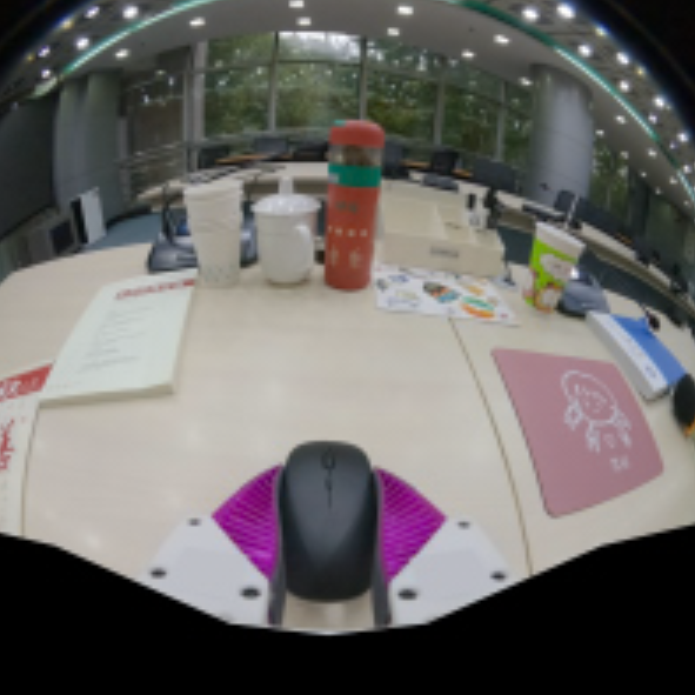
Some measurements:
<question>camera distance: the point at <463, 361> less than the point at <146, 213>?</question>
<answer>yep</answer>
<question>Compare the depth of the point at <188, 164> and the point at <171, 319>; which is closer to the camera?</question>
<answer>point at <171, 319></answer>
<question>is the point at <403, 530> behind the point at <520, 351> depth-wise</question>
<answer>nope</answer>
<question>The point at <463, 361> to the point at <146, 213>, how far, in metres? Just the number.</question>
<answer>5.376</answer>
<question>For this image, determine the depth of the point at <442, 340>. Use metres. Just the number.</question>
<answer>0.339</answer>
